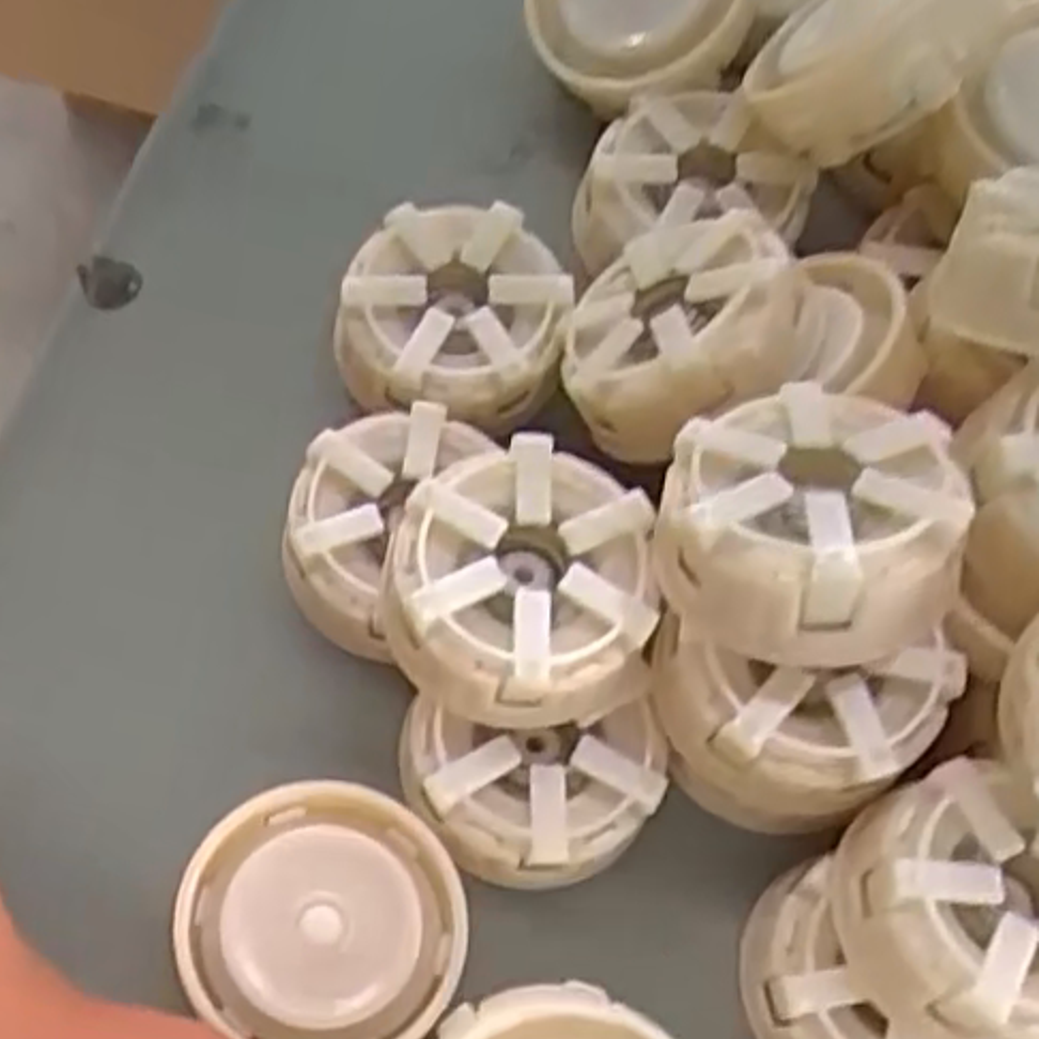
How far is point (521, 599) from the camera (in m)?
0.275
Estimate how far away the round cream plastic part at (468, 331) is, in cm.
33.5
